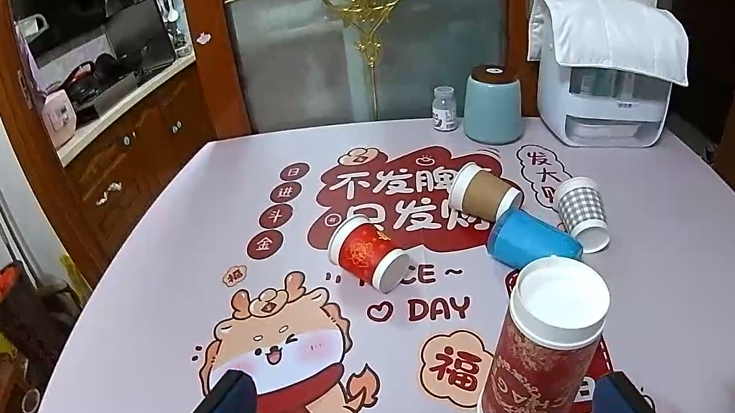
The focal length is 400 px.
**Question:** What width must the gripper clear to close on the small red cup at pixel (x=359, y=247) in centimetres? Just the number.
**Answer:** 5.9

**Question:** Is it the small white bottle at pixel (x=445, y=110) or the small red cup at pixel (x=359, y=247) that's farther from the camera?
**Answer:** small white bottle

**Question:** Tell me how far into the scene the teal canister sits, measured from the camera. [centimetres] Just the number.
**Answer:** 71.1

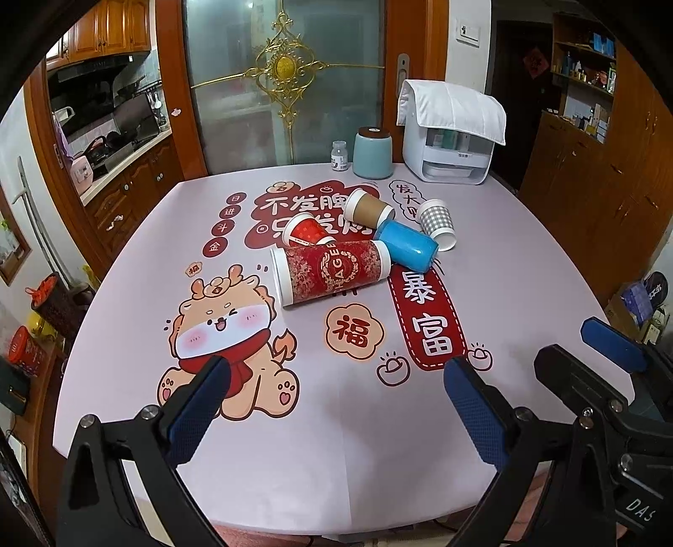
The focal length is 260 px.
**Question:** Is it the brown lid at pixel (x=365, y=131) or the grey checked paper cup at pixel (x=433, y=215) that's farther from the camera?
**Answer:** brown lid

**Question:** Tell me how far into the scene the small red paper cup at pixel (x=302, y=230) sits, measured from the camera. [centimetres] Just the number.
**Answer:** 42.6

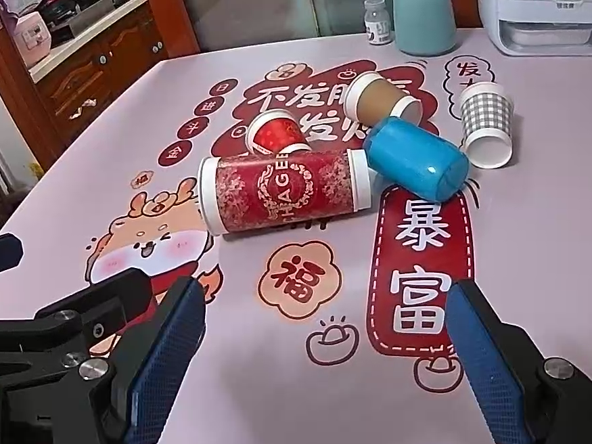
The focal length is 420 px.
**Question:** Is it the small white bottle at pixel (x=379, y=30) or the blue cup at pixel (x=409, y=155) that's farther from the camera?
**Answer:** small white bottle

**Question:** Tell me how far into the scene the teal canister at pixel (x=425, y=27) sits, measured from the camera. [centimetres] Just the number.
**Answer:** 67.9

